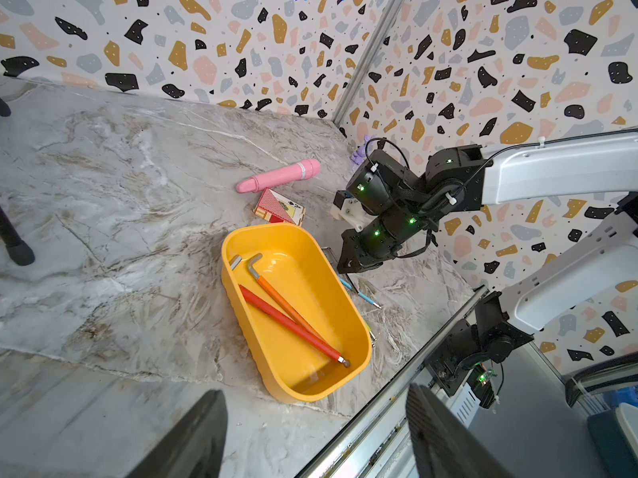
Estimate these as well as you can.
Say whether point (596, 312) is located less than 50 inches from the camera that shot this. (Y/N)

Y

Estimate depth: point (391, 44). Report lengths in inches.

The camera's distance to point (391, 44) comes out to 32 inches.

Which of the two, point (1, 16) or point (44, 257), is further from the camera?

Of point (1, 16) and point (44, 257), the one with the larger depth is point (1, 16).

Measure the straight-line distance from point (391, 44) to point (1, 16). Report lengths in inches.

The Euclidean distance from point (391, 44) to point (1, 16) measures 33 inches.

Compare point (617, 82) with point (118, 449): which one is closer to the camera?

Of point (617, 82) and point (118, 449), the one in front from the camera's view is point (118, 449).

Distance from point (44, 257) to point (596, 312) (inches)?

The 3D distance between point (596, 312) and point (44, 257) comes to 41 inches.

